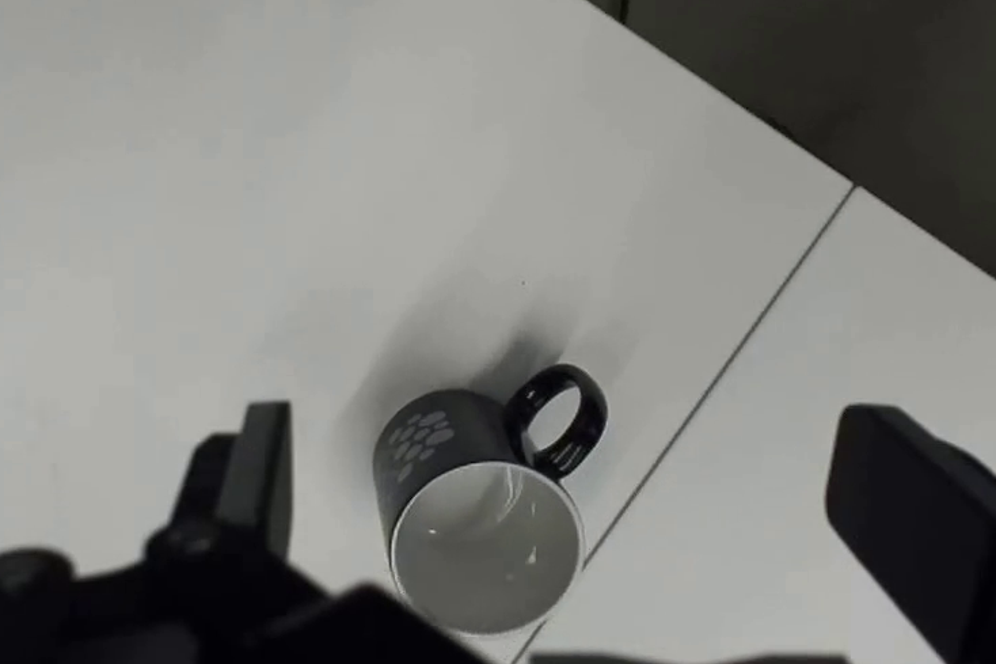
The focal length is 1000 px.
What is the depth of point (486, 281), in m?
0.492
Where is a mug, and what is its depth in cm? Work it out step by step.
Location: (478, 513)
Endpoints: (481, 394), (522, 628)
Size in the image = √((522 - 481)² + (628 - 394)²) = 238 px
Actual size ≈ 11.1 cm
Depth = focal length · actual size / size in the image = 1000 · 11.1 / 238 = 46.6 cm
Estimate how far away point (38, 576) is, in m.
0.106
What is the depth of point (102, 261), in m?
0.479
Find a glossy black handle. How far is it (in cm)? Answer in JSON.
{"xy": [563, 378], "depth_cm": 47.3}
